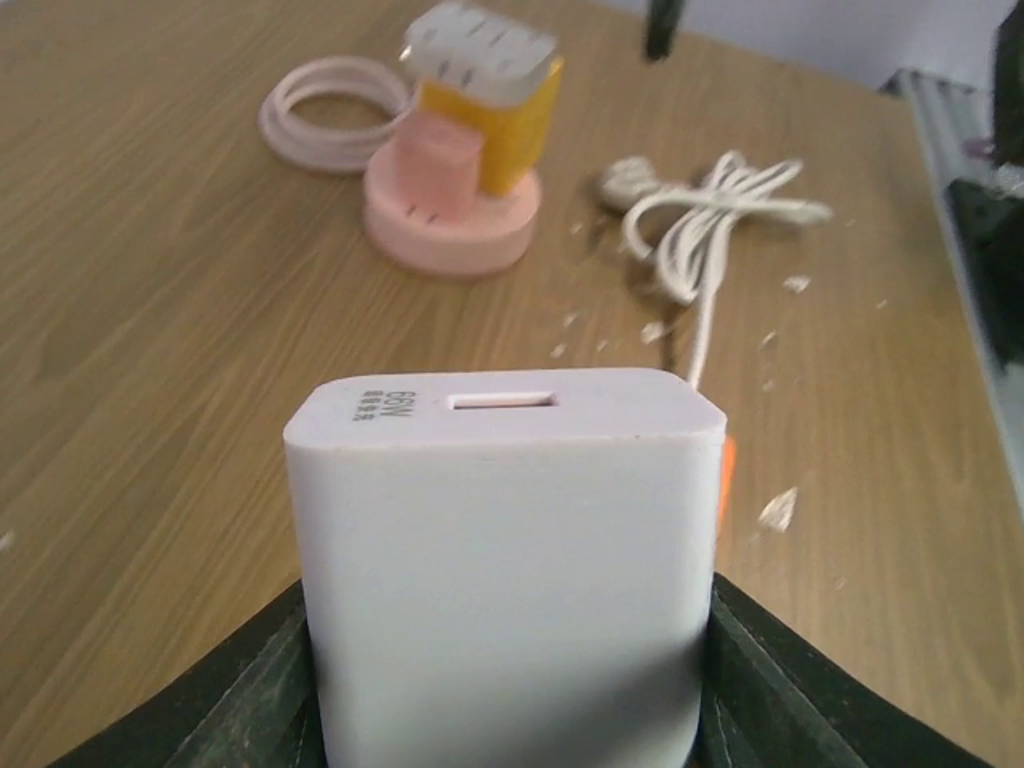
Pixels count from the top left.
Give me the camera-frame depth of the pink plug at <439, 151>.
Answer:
It's 0.305 meters away.
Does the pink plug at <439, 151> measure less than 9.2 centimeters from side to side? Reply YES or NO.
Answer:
YES
